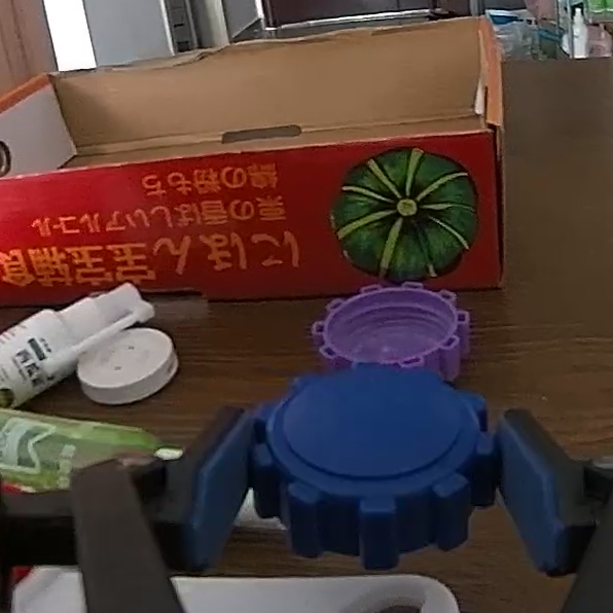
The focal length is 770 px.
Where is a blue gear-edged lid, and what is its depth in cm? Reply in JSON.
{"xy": [374, 466], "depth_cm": 11.9}
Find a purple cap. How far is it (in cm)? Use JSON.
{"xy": [409, 327], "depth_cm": 26.7}
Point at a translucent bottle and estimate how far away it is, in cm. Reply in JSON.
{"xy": [32, 453], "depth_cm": 21.1}
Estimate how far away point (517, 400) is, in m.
0.254
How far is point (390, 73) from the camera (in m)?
0.504
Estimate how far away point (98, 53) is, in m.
2.847
